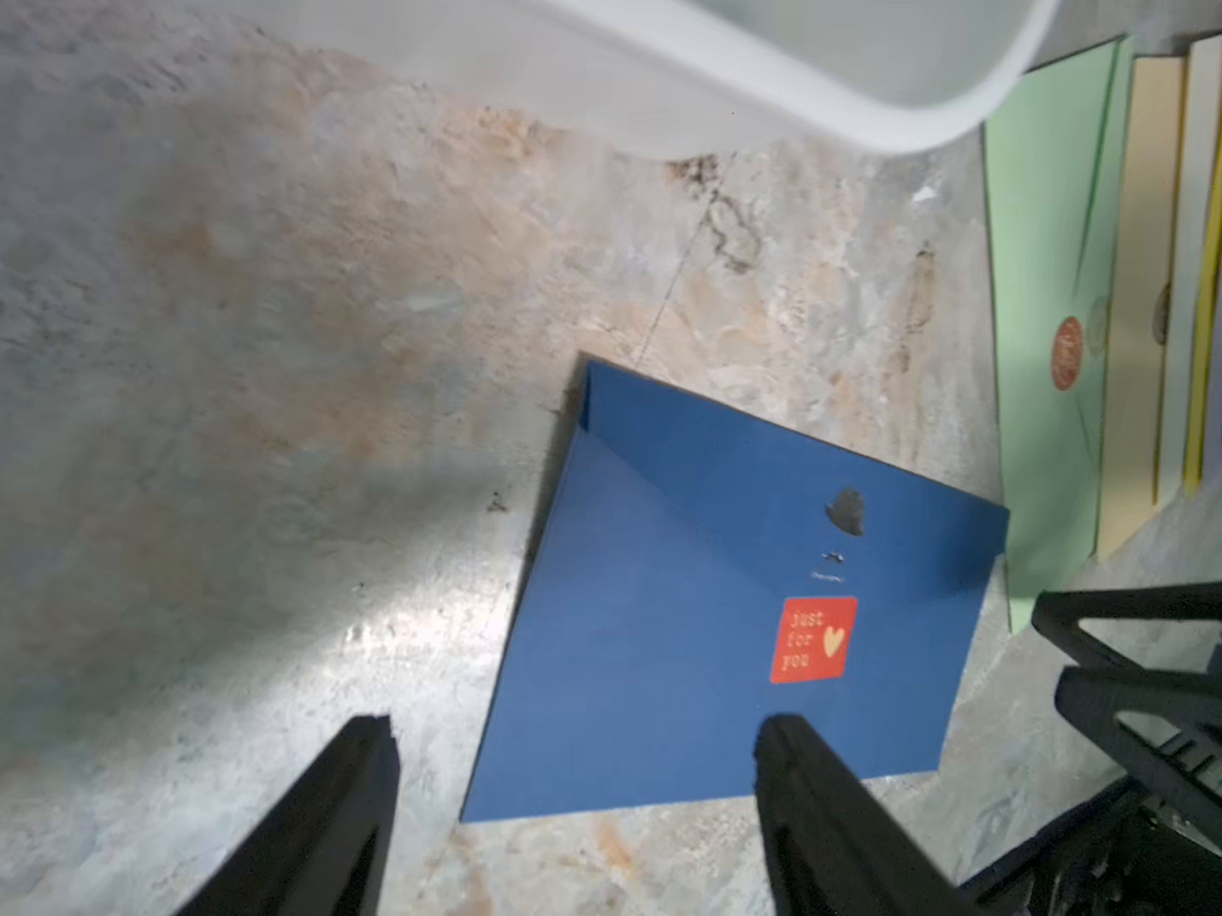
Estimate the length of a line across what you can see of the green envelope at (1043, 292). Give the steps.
True span ≈ 22.5 cm
Edge pixels: (1018, 629), (1061, 60)
Span in the image = √((1061 − 1018)² + (629 − 60)²) = 571 px
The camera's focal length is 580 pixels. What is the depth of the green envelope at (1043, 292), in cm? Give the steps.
Distance from the camera = focal length × true span / span in the image = 580 × 22.5 / 571 = 22.9 cm
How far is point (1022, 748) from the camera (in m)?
0.289
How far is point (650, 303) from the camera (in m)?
0.144
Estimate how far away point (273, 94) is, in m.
0.100
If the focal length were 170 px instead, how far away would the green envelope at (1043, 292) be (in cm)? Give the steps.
Distance from the camera = focal length × true span / span in the image = 170 × 22.5 / 571 = 6.7 cm
